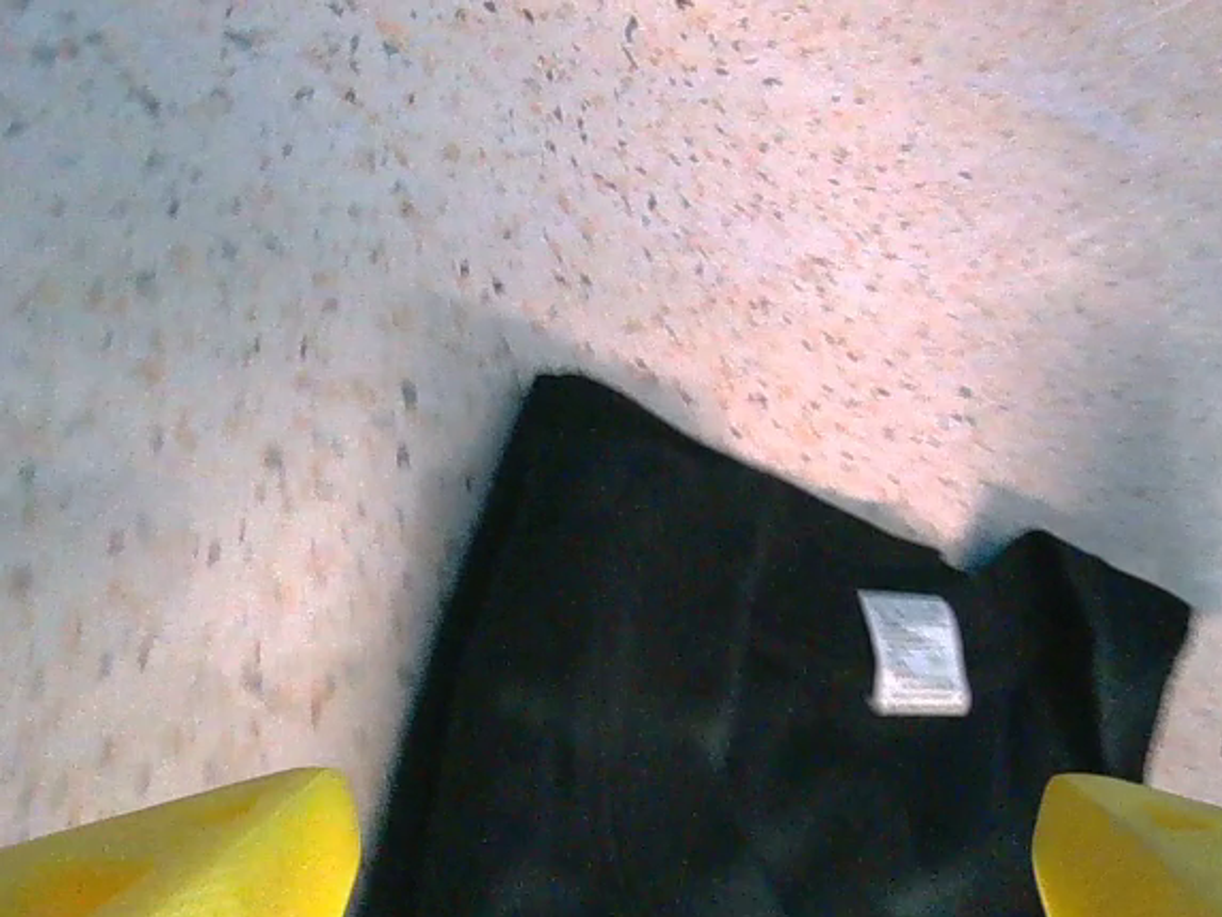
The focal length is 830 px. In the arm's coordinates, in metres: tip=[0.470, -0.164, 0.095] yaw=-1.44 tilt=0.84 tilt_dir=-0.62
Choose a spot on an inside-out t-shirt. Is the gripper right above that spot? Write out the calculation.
Inside-out t-shirt: pixel (640, 726)
Going straight down, the gripper lands at: (471, 736)
Offset right in the image ~ 0.031 m
Offset up in the image ~ 0.000 m
Image right, in the arm's axes = (cos(yaw), sin(yaw)) = (cos(-1.44), sin(-1.44)) = (0.130, -0.991)
Image up, in the arm's axes = (-sin(yaw), cos(yaw)) = (0.991, 0.130)
Move = offset right * image right + offset up * image up = 0.031 * (0.130, -0.991) + 0.000 * (0.991, 0.130) = (0.004, -0.031) m
Goal = tip + move = (0.470, -0.164) + (0.004, -0.031) = (0.474, -0.195) m
Length of the move = sqrt(0.004**2 + (-0.031)**2) = 0.031 m
Lined up (within 0.02 m)? 0.031 >= 0.02, so no
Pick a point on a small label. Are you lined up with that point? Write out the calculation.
Small label: pixel (913, 651)
Going straight down, the gripper lands at: (471, 736)
Offset right in the image ~ 0.103 m
Offset up in the image ~ 0.012 m
Image right, in the arm's axes = (cos(yaw), sin(yaw)) = (cos(-1.44), sin(-1.44)) = (0.130, -0.991)
Image up, in the arm's axes = (-sin(yaw), cos(yaw)) = (0.991, 0.130)
Move = offset right * image right + offset up * image up = 0.103 * (0.130, -0.991) + 0.012 * (0.991, 0.130) = (0.025, -0.101) m
Goal = tip + move = (0.470, -0.164) + (0.025, -0.101) = (0.495, -0.265) m
Length of the move = sqrt(0.025**2 + (-0.101)**2) = 0.104 m
Lined up (within 0.02 m)? 0.104 >= 0.02, so no
